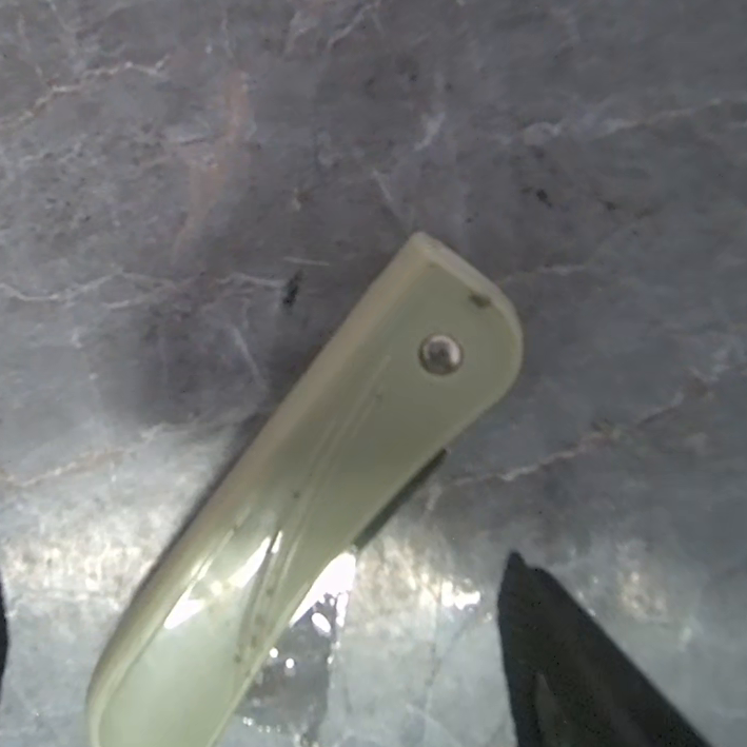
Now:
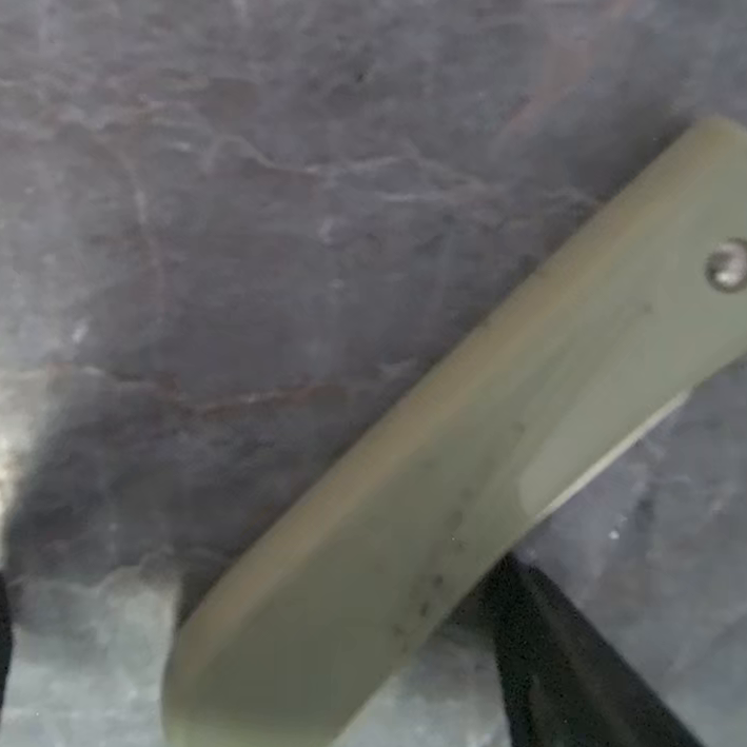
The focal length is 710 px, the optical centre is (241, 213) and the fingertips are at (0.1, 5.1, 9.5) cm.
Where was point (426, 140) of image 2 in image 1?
[125, 259]
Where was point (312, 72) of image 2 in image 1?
[37, 228]
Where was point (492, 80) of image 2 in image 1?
[158, 206]
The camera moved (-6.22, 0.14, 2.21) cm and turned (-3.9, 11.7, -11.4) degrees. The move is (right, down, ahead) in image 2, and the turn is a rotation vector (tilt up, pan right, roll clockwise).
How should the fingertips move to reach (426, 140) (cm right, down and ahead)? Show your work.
Same point in image 1: (125, 259)
Lens distortion: small
Corrected for the turn = (125, 259) rotated by (3.9, -11.7, 11.4) degrees = (-33, 172)
Parallax in x = -33 − 426 = -459 px
Pixels from centre = -33 − 241 = -274 px
Depth = (focal length × move right − pixels from centre × move ahead) ÷ parallax = (710 × (-6.22) − (-274) × 2.21) ÷ (-459) = (-4416.2 − (-605.54)) ÷ (-459) = -3810.66 ÷ (-459) = 8.3 cm
Right of the camera = (x − centre x) × depth ÷ focal length = (426 − 241) × 8.3 ÷ 710 = 2.2 cm
Down from the camera = (y − centre y) × depth ÷ focal length = (140 − 213) × 8.3 ÷ 710 = -0.9 cm
Offset = (right, down, depth) − fingertips = (2.2, -0.9, 8.3) − (0.1, 5.1, 9.5) = (2.1, -6.0, -1.2) cm
Is that point where the fingertips would close? no
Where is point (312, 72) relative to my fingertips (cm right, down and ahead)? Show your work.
Same point in image 1: (37, 228)
Lens distortion: small
Corrected for the turn = (37, 228) rotated by (3.9, -11.7, 11.4) degrees = (-126, 119)
Parallax in x = -126 − 312 = -438 px
Pixels from centre = -126 − 241 = -367 px
Depth = (focal length × move right − pixels from centre × move ahead) ÷ parallax = (710 × (-6.22) − (-367) × 2.21) ÷ (-438) = (-4416.2 − (-811.07)) ÷ (-438) = -3605.13 ÷ (-438) = 8.2 cm
Right of the camera = (x − centre x) × depth ÷ focal length = (312 − 241) × 8.2 ÷ 710 = 0.8 cm
Down from the camera = (y − centre y) × depth ÷ focal length = (72 − 213) × 8.2 ÷ 710 = -1.6 cm
Offset = (right, down, depth) − fingertips = (0.8, -1.6, 8.2) − (0.1, 5.1, 9.5) = (0.7, -6.7, -1.3) cm
Is that point where the fingertips would close? no
